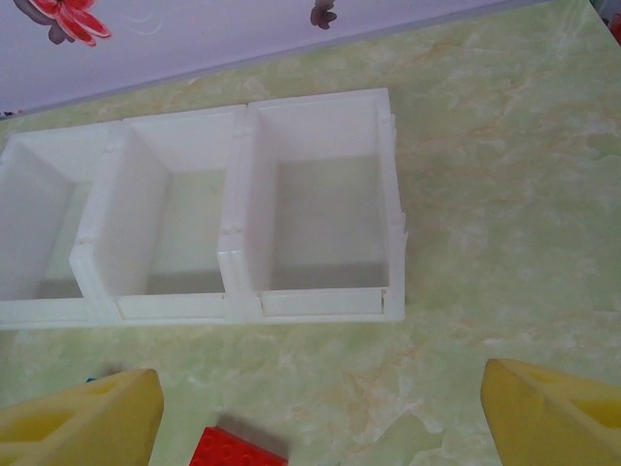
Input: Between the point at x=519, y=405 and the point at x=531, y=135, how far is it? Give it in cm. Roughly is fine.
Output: ~35 centimetres
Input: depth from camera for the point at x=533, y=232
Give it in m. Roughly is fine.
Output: ~0.32 metres
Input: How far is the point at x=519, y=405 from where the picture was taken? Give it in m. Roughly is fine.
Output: ~0.08 metres
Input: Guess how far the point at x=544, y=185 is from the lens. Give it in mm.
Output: ~334 millimetres
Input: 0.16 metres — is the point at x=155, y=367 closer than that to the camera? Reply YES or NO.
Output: NO
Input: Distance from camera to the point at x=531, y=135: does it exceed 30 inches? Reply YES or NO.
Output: NO
